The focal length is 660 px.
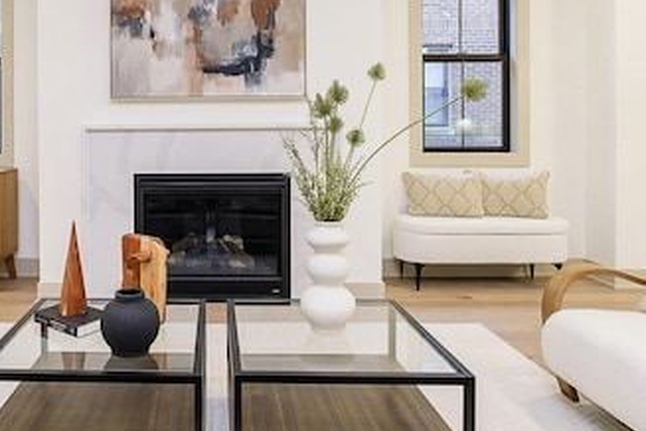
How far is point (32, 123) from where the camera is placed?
485cm

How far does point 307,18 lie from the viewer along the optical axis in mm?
4328

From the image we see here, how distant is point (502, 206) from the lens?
5280mm

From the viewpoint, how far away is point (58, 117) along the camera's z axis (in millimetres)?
4129

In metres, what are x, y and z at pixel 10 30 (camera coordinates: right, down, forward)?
(-2.43, -1.43, 4.72)

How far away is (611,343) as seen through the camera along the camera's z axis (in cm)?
257

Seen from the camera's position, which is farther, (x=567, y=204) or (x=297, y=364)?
(x=567, y=204)

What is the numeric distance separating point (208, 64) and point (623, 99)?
118 inches

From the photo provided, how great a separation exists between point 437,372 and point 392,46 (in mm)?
3552

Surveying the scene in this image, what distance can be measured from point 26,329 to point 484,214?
3.72 metres

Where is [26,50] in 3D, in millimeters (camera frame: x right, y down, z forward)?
(-2308, -1279, 4753)

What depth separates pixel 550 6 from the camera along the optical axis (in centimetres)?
539

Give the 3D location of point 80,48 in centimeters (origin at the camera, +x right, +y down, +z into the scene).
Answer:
(-161, -111, 411)

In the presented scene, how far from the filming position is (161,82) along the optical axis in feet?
13.9

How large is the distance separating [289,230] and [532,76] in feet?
7.92

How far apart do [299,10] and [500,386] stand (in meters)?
2.53

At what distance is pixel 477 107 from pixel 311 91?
5.58 feet

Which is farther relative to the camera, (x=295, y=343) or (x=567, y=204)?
(x=567, y=204)

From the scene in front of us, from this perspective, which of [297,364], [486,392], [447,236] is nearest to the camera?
[297,364]

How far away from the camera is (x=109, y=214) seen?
420 cm

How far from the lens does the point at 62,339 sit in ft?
7.38

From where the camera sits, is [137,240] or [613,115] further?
[613,115]

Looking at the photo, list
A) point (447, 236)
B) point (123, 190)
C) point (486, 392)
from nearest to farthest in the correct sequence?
1. point (486, 392)
2. point (123, 190)
3. point (447, 236)
